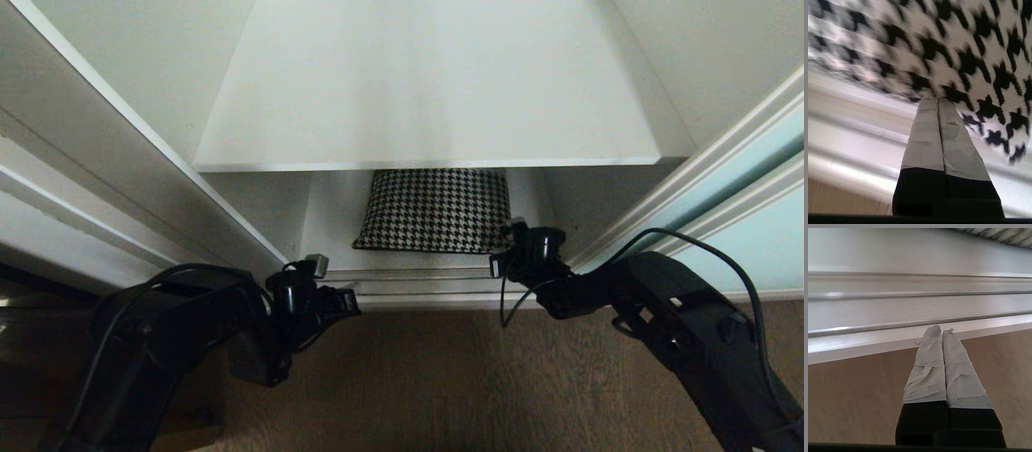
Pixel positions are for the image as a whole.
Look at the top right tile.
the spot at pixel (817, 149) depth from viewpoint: 24.3 cm
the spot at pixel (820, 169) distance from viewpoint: 24.3 cm
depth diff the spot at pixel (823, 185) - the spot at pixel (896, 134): 6.8 cm
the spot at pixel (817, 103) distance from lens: 24.9 cm
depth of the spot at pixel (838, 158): 24.1 cm
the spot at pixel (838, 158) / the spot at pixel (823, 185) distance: 10.4 cm
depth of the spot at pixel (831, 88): 24.8 cm
